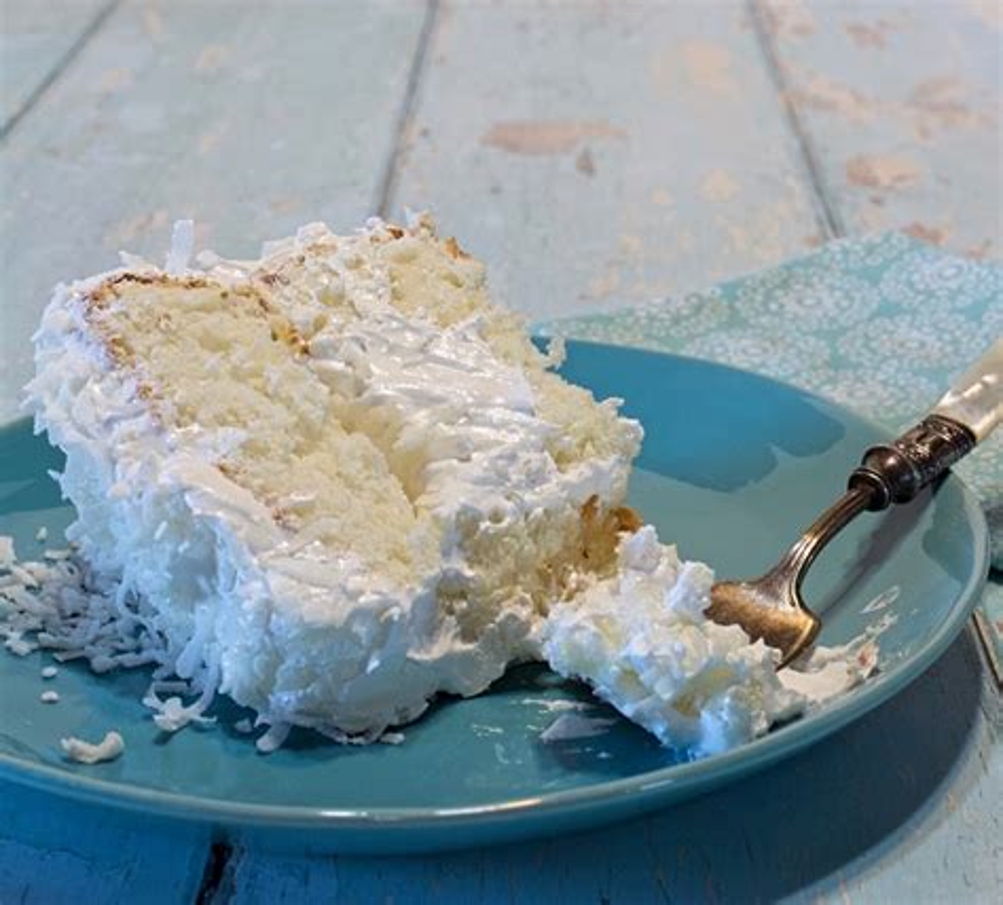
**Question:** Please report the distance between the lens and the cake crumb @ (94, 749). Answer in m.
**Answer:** 0.512 meters

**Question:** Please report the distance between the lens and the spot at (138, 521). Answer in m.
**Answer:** 0.543 meters

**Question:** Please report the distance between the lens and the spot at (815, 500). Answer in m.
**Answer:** 0.628 meters

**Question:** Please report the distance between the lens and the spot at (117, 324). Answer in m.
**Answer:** 0.572 meters

